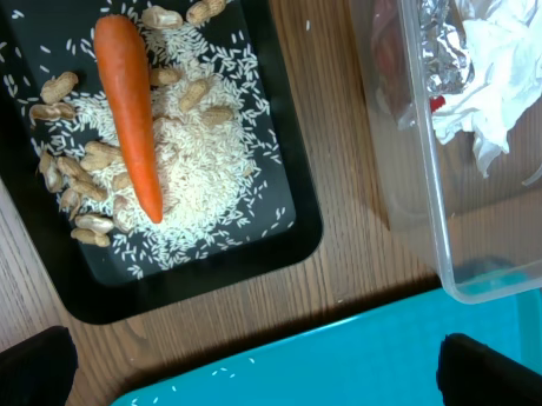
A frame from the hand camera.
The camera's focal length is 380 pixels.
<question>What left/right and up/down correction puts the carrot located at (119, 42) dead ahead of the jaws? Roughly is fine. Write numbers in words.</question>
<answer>eight centimetres to the left, six centimetres up</answer>
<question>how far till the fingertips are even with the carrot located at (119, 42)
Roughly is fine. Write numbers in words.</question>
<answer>eighteen centimetres</answer>
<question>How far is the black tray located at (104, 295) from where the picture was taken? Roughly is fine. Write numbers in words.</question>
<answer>twenty-nine centimetres</answer>
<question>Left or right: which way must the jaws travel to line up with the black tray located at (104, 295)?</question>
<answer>left</answer>
